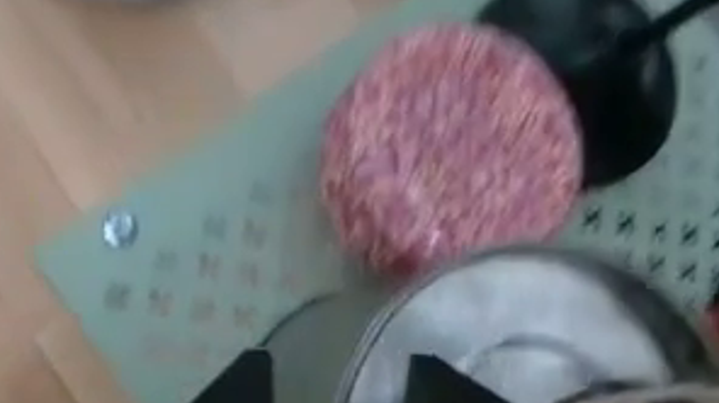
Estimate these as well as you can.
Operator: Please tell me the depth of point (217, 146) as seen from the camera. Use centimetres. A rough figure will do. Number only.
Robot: 22
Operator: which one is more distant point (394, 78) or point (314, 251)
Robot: point (314, 251)
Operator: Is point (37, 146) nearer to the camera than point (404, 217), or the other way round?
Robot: point (404, 217)
